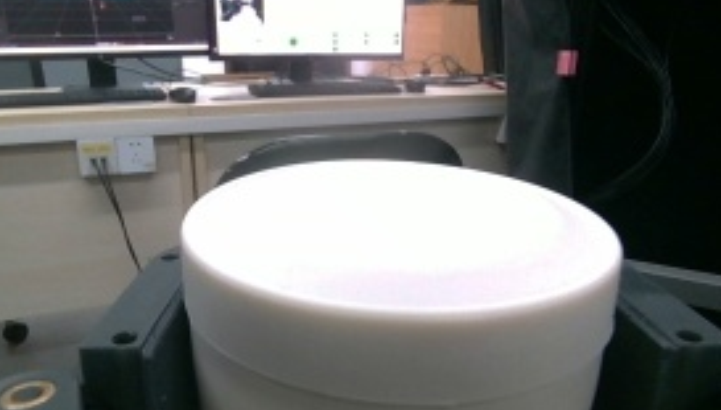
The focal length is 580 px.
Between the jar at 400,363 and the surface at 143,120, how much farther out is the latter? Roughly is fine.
1.3 metres.

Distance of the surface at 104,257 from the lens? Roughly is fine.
1.4 metres.

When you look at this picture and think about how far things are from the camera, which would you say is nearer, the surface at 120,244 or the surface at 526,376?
The surface at 526,376.

